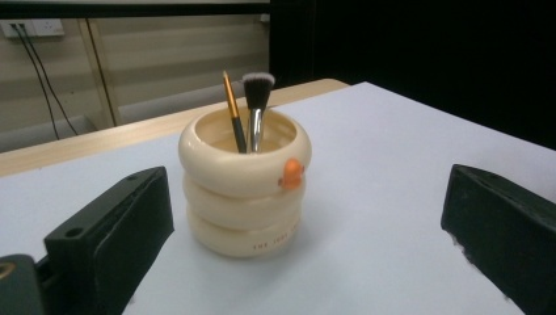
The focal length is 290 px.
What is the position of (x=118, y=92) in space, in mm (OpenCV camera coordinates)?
(-757, -309, 1341)

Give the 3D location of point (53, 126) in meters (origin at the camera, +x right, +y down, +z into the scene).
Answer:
(-0.974, -0.134, 1.220)

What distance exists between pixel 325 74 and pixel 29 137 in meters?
1.367

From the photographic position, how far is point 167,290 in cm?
20.8

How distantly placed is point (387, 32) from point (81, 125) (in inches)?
54.13

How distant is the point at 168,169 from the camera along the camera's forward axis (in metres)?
0.326

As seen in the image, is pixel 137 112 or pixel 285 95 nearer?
pixel 285 95

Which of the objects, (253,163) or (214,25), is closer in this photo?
(253,163)

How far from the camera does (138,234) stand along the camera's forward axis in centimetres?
7.2

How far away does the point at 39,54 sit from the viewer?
1.074 m

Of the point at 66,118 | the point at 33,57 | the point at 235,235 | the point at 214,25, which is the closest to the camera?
the point at 235,235

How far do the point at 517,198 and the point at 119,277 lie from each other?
0.096 meters

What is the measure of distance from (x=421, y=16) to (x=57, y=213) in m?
1.116

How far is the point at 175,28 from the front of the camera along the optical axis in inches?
54.52

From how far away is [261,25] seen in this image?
1.733 metres

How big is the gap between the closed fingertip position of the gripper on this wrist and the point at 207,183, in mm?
100

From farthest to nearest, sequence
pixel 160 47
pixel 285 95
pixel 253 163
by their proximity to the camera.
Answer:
pixel 160 47
pixel 285 95
pixel 253 163

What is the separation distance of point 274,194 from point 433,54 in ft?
3.259

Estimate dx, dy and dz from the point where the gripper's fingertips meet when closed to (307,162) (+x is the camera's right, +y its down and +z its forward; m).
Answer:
(0.012, -0.004, 0.101)

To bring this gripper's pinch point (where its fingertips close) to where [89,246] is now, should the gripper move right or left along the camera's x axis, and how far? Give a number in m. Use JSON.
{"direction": "left", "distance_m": 0.047}

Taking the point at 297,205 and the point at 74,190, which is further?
the point at 74,190

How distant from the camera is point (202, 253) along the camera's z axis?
237mm

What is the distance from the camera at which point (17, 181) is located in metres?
0.289

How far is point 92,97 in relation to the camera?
127.2 centimetres

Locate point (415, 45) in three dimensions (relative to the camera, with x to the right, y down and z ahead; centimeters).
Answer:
(48.6, -40.0, 100.6)

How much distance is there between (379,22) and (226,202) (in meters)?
1.148

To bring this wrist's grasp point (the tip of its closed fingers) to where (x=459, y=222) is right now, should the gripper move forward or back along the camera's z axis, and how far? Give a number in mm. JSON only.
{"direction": "back", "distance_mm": 30}
